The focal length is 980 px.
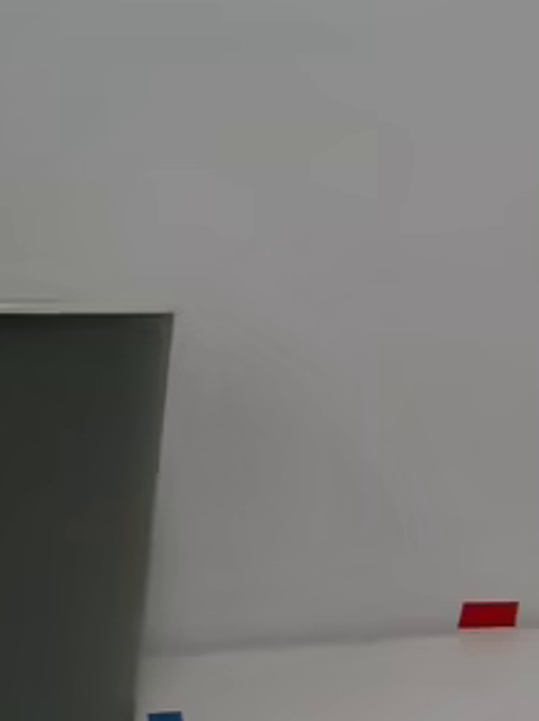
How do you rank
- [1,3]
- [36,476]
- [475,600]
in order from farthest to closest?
[475,600]
[1,3]
[36,476]

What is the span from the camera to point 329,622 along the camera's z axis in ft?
2.17

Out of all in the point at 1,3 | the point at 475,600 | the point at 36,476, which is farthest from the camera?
the point at 475,600

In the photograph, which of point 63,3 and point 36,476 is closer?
point 36,476

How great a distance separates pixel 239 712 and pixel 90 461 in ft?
0.67

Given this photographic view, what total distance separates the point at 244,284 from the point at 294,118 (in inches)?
4.25

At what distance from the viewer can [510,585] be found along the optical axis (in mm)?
688

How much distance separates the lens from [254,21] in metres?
0.60

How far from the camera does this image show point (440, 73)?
62.4 cm

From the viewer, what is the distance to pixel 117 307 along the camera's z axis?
1.978 feet

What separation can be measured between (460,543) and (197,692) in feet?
0.70

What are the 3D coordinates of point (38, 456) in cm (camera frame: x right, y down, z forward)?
(-9.7, 4.1, 41.7)

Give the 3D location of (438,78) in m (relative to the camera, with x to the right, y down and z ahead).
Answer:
(0.109, -0.181, 0.624)

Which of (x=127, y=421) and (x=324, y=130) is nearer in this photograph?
(x=127, y=421)

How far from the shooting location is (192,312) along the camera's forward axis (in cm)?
61.3

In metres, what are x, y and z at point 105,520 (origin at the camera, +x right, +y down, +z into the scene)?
(-0.074, 0.073, 0.447)

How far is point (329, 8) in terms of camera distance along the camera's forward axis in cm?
60.4

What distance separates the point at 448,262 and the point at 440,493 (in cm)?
15.8

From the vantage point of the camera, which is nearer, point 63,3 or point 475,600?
point 63,3

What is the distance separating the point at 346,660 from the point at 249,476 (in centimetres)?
13.6

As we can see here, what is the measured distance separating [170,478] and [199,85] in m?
0.24

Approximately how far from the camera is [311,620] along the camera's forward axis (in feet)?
2.16

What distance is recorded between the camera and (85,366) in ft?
1.38
